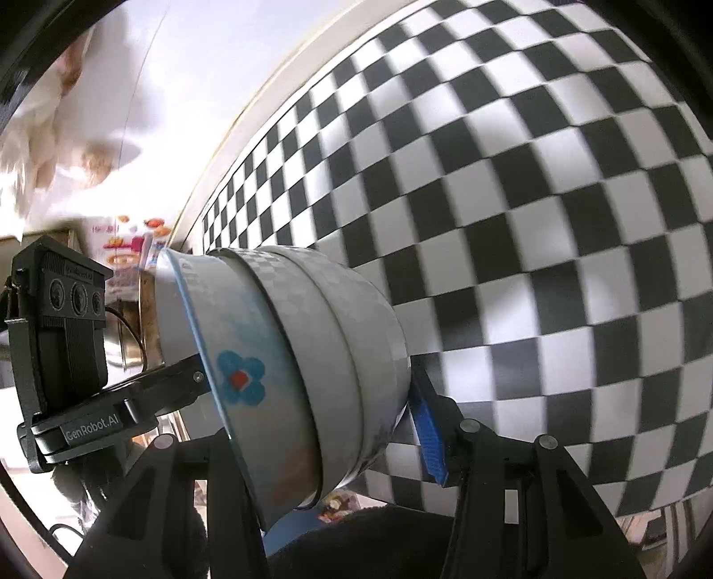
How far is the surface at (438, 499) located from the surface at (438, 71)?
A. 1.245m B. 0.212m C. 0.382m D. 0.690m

C

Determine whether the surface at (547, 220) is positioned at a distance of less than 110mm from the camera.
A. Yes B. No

B

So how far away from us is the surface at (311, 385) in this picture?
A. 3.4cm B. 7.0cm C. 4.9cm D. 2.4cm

B

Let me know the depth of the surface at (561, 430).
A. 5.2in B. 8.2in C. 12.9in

A

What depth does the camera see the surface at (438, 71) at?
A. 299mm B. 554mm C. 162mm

C

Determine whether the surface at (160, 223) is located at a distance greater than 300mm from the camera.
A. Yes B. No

A

